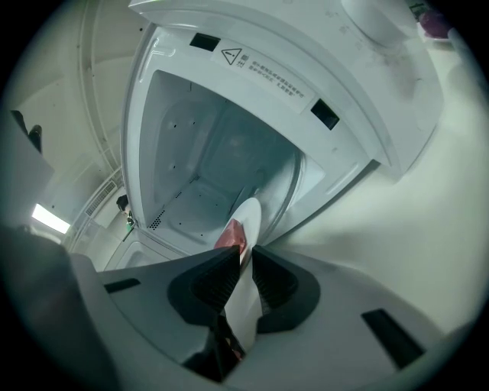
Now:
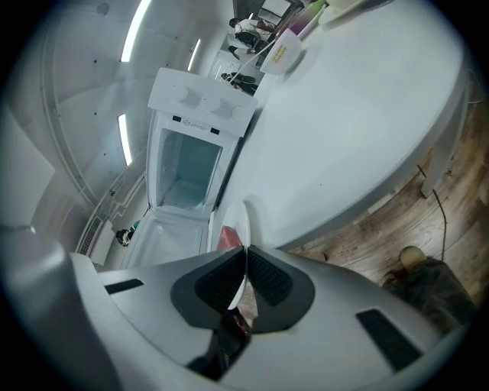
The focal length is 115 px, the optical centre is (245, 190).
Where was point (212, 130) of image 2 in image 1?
[317, 107]
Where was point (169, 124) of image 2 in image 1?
[176, 60]
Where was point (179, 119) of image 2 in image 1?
[214, 44]
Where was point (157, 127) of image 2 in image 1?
[147, 70]
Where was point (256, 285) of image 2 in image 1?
on the gripper
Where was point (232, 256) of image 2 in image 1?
on the gripper
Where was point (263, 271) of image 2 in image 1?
on the gripper
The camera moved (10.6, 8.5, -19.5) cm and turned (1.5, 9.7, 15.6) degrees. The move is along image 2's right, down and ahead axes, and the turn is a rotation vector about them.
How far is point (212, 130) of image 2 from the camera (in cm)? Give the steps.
Match in image 1: (317, 107)
Lens distortion: too large to triangulate
Depth ~ 26.6 cm
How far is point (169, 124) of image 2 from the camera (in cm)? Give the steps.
Match in image 1: (176, 60)
Lens distortion: too large to triangulate
Depth ~ 23.6 cm
